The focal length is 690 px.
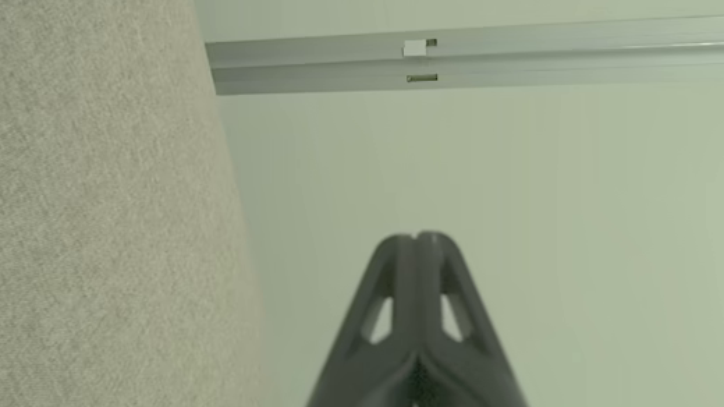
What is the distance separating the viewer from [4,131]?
0.226m

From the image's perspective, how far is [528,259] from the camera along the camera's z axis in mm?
879

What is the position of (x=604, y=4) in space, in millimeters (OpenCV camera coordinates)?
(261, -212, 710)

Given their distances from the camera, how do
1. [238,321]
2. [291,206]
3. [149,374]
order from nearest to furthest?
[149,374]
[238,321]
[291,206]

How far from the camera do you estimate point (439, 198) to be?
85.3cm

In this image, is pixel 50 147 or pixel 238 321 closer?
pixel 50 147

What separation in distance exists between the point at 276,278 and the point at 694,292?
56.0 cm

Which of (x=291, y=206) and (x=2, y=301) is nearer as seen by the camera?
(x=2, y=301)

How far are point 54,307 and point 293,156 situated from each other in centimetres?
60.8

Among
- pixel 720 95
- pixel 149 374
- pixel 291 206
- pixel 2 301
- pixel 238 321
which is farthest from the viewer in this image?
pixel 291 206

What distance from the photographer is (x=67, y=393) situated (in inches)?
9.96

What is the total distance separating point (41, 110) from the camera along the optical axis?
9.64 inches

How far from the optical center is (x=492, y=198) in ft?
2.767

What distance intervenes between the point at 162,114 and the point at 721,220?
2.388 feet

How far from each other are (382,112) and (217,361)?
1.518 feet

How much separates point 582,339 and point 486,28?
460 millimetres

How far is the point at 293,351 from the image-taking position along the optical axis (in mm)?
1006

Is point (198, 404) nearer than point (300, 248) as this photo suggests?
Yes

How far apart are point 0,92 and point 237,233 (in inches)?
10.26

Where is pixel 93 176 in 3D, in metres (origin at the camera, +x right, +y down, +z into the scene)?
(-0.106, -0.011, 0.278)

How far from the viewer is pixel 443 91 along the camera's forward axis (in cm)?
78.2

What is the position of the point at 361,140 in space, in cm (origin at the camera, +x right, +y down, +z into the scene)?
(0.4, -7.8, 82.7)

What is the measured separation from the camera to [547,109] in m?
0.777
